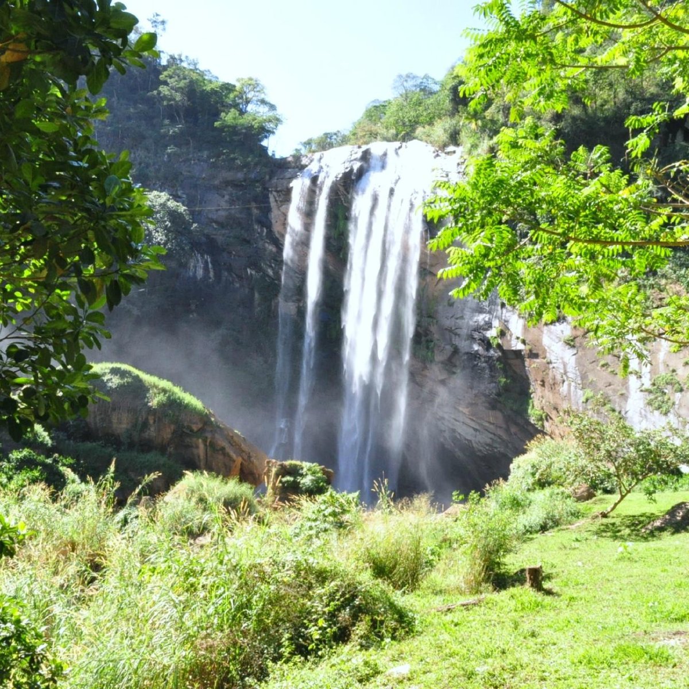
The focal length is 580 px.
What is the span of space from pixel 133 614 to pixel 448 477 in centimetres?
2509

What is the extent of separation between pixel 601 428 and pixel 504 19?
9479 millimetres

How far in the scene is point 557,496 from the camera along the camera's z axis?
1288 centimetres

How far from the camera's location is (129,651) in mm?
3936

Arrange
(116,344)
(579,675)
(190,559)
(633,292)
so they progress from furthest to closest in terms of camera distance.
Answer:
(116,344) → (633,292) → (190,559) → (579,675)

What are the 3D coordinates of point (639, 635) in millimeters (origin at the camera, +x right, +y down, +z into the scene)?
(2342, 2310, 4617)

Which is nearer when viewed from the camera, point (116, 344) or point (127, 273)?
point (127, 273)

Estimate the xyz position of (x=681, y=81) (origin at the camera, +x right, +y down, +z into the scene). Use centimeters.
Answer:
(299, -234, 516)

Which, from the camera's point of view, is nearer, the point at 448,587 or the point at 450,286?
the point at 448,587

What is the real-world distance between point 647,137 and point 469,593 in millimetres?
5133

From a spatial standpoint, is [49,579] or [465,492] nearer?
[49,579]

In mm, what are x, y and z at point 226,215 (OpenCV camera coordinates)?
(-6592, -7233, 32469)

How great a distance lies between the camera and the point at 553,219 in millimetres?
4918

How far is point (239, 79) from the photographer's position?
129ft

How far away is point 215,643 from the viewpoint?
14.6 feet

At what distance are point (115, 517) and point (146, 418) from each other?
9956mm

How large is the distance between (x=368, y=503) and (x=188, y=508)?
1521 centimetres

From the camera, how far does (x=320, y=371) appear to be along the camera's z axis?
99.5 ft

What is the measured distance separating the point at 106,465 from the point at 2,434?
261 cm

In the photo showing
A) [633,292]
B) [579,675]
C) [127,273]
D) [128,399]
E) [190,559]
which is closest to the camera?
[127,273]

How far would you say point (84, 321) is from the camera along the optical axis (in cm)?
205

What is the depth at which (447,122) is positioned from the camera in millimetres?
29375

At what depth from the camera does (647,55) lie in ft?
16.1
